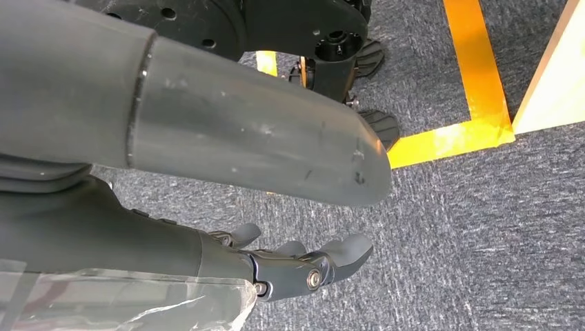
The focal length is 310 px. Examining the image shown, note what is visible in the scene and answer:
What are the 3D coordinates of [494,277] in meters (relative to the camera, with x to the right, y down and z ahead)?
(0.338, 0.190, 0.513)

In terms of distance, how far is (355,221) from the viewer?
647 millimetres

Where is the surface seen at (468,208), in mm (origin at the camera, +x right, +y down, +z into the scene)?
(315, 80, 551)

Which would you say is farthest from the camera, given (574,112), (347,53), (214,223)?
(214,223)

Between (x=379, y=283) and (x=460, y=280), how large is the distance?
0.14 meters

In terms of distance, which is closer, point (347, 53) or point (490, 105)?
point (347, 53)

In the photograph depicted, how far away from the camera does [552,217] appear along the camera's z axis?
1.608 feet

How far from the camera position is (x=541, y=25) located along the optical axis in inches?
21.69

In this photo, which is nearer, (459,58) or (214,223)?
(459,58)

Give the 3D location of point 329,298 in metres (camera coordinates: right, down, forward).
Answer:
(0.076, 0.280, 0.641)

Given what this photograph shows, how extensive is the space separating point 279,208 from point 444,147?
14.86 inches

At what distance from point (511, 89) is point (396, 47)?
0.801 ft

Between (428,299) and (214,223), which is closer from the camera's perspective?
(428,299)

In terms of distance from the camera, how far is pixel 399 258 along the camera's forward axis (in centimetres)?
59.2

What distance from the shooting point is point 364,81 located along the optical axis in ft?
2.30

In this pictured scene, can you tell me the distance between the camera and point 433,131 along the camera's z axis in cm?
60.7

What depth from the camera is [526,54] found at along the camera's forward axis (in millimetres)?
553

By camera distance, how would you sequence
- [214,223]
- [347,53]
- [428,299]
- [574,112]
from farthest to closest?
[214,223], [428,299], [574,112], [347,53]

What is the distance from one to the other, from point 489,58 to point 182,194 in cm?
80.6

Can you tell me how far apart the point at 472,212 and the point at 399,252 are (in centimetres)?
15.0

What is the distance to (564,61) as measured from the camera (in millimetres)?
325

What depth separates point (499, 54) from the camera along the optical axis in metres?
0.57

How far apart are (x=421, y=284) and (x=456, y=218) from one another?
13.7 centimetres
